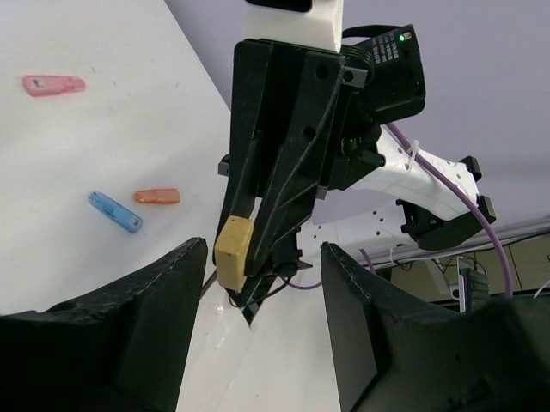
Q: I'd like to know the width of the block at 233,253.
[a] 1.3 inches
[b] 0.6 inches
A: [b]
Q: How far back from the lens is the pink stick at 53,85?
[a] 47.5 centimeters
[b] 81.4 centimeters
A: [a]
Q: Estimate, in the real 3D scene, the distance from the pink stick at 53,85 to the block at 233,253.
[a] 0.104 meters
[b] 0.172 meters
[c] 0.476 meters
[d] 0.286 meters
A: [c]
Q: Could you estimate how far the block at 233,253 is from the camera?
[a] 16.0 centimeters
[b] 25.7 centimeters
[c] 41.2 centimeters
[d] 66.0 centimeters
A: [a]
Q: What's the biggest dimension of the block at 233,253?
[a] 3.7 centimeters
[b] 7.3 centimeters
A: [a]
